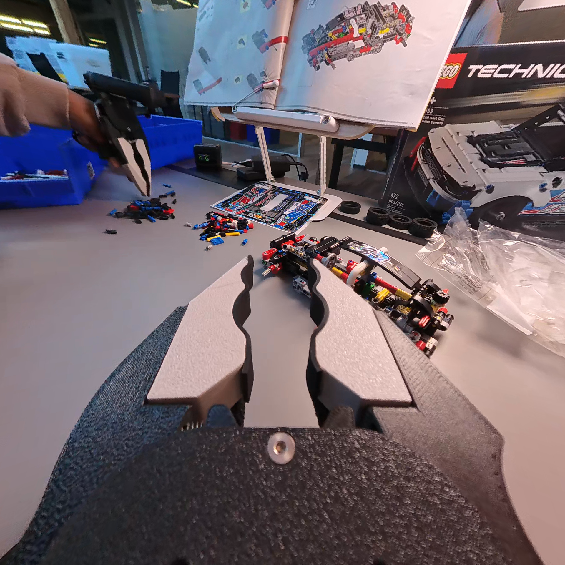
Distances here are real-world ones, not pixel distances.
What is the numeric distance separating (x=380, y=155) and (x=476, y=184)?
160.36 inches

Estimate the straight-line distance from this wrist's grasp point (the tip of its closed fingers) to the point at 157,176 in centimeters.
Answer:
64.4

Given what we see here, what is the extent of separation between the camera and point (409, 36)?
32.1 centimetres

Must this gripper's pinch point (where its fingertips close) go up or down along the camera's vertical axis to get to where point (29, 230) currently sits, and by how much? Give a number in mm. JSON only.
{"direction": "up", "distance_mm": 68}

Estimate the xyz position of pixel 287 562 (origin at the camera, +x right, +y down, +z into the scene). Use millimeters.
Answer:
(1, 43, 37)

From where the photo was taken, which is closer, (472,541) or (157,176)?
(472,541)

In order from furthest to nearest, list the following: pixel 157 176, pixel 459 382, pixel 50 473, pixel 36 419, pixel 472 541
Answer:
1. pixel 157 176
2. pixel 459 382
3. pixel 36 419
4. pixel 50 473
5. pixel 472 541

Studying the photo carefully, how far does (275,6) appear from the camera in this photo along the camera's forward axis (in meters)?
0.37

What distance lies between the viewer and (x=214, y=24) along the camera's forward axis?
1.472 feet

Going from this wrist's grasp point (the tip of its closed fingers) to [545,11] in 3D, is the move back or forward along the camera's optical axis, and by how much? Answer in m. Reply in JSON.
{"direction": "forward", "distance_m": 0.185}

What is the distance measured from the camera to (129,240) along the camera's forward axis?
0.37m

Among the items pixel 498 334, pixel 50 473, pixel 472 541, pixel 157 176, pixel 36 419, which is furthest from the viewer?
pixel 157 176

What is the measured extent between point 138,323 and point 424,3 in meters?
0.53

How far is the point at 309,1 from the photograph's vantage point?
1.204 feet

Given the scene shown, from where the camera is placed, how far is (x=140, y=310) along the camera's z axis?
10.22 inches

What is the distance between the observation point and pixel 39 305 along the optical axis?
257 mm

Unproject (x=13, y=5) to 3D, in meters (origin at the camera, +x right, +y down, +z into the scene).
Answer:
(-4.899, -5.038, 4.310)

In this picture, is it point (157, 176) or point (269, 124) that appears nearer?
point (269, 124)

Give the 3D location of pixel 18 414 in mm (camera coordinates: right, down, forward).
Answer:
(-193, 97, 174)

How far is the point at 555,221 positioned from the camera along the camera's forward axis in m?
0.34

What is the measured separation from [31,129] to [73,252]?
482 millimetres

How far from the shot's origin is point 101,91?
1.293 ft

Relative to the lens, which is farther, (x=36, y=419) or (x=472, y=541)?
(x=36, y=419)

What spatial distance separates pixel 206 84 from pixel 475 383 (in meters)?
0.65

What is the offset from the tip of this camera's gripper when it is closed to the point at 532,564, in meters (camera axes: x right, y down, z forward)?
(0.041, 0.061, -0.113)

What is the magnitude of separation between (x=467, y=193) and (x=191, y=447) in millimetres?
514

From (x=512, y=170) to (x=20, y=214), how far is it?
0.81 meters
